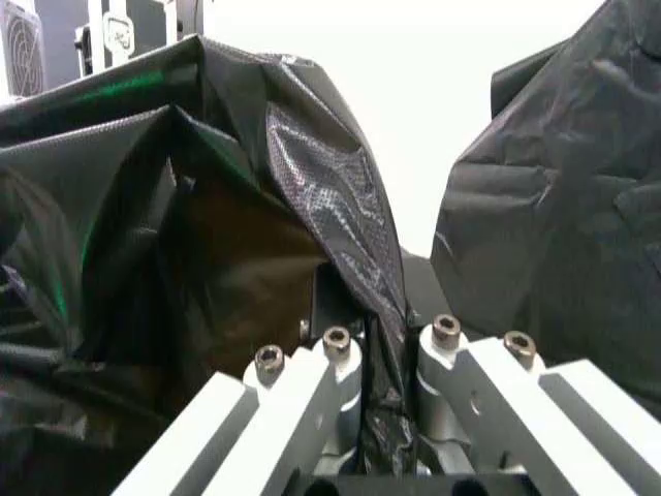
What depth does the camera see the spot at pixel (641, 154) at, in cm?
24.1

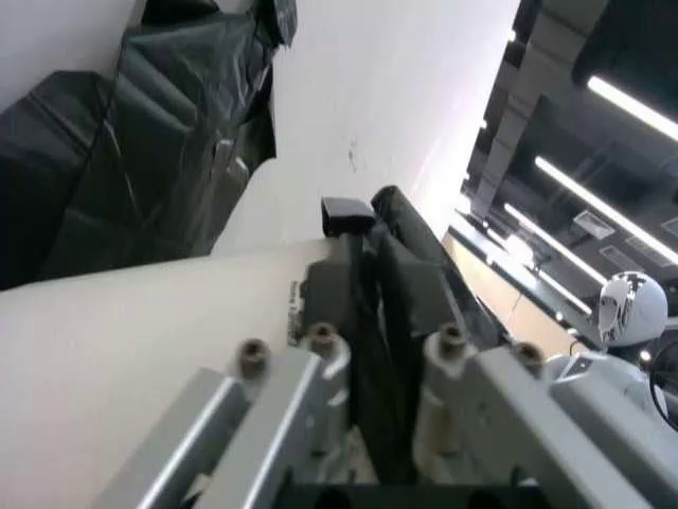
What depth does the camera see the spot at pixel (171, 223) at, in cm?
41.0

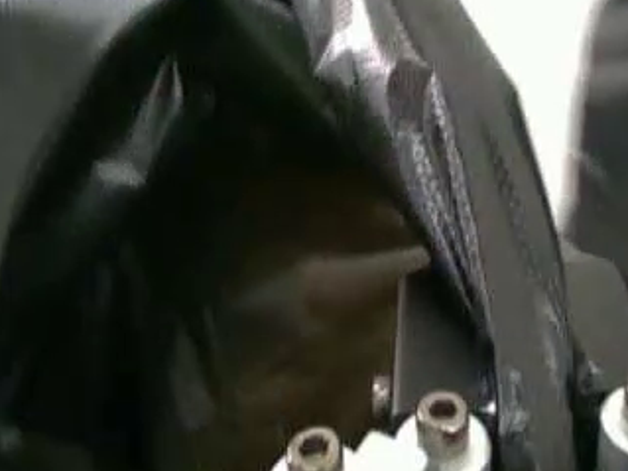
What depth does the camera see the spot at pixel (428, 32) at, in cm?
11.2

